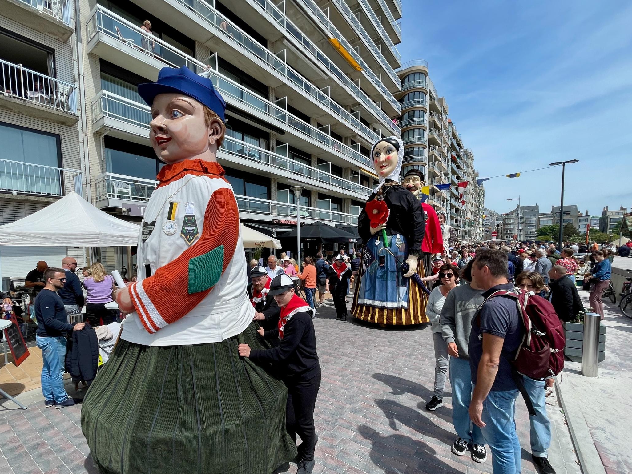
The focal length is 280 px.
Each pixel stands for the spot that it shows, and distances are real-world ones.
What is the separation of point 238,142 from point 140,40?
4471 mm

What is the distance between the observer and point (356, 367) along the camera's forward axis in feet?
13.3

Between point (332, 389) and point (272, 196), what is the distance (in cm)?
1300

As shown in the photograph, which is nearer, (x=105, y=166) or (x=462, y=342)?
(x=462, y=342)

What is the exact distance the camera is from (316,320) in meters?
6.76

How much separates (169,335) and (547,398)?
423 cm

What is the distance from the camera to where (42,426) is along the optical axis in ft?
9.09

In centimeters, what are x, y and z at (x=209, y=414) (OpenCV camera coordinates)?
(-52, 87, 137)

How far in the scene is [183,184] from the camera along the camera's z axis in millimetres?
1530

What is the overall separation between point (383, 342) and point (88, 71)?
1147cm

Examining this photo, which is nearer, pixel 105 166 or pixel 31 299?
pixel 31 299

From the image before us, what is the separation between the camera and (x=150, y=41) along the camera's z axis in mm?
9317

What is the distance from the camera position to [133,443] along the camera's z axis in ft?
4.18

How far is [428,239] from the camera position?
6022mm

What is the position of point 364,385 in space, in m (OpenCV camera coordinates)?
(0.60, 1.86, 3.56)

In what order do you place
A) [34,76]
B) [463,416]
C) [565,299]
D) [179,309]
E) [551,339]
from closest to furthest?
[179,309], [551,339], [463,416], [565,299], [34,76]

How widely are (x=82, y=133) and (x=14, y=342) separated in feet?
25.0

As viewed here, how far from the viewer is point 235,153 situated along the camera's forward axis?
42.0 ft

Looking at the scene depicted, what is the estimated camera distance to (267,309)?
3.47 meters

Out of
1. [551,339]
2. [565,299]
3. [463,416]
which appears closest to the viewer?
[551,339]

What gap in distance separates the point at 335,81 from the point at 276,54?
4.82 metres

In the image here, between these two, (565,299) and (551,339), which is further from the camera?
(565,299)

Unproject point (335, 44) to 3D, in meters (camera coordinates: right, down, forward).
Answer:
(1.20, -12.29, 18.12)
